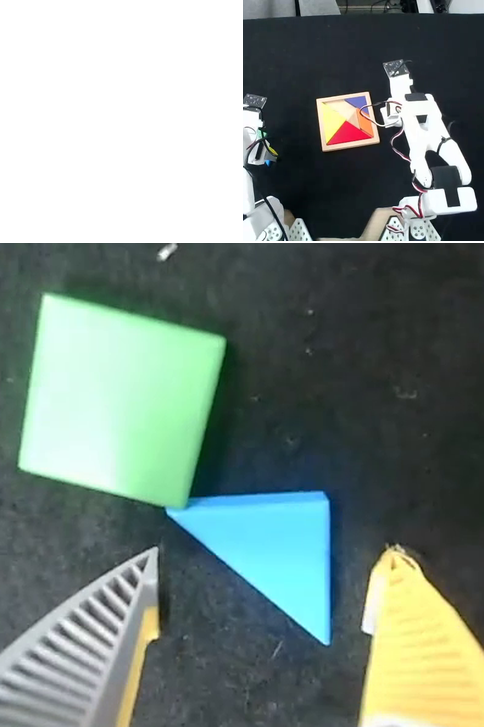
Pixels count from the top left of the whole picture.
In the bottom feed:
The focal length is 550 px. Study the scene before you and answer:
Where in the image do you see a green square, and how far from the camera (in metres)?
(122, 398), 0.104 metres

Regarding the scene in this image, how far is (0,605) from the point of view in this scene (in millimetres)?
129

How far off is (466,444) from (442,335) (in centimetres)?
2.4

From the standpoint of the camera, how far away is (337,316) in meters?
0.11

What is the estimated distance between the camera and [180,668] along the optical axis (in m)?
0.14

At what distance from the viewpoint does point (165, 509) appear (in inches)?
4.81

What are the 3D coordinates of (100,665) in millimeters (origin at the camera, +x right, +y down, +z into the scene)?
(-23, 29, 89)

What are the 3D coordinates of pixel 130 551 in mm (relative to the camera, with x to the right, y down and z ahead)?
(-25, 15, 125)

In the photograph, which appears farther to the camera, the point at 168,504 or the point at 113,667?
the point at 168,504

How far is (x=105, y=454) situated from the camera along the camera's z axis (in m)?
0.11

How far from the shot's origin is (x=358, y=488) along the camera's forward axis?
122mm

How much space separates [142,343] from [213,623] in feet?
0.22

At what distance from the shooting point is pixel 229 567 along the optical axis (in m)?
0.13

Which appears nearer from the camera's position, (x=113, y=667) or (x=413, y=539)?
(x=113, y=667)

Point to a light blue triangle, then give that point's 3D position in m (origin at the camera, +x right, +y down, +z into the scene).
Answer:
(273, 545), at (0.007, 0.012, 0.117)

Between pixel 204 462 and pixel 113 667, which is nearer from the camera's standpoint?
pixel 113 667

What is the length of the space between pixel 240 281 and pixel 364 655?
3.53 inches

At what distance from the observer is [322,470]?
0.394 feet
